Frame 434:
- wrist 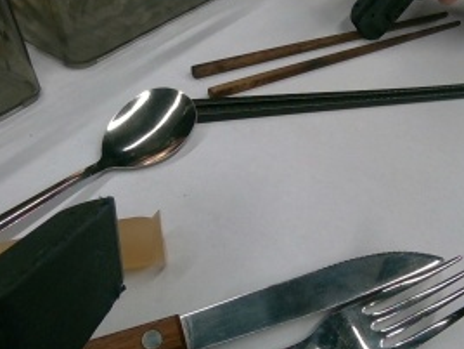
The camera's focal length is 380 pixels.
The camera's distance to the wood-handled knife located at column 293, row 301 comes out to 0.13 metres.
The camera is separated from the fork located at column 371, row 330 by 0.13 metres.
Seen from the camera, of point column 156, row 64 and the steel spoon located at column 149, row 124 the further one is point column 156, row 64.
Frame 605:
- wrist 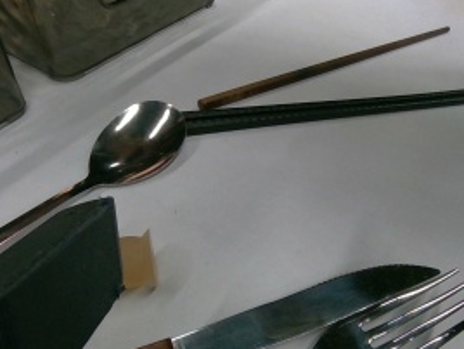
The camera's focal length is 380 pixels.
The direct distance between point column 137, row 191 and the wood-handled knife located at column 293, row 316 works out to 0.09 metres.
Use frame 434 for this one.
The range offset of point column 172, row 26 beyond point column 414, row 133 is 0.05 metres.
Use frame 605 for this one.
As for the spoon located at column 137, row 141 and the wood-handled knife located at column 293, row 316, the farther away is the spoon.
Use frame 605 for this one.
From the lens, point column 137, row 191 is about 0.17 metres away.
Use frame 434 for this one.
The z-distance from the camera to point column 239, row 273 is 0.14 metres.
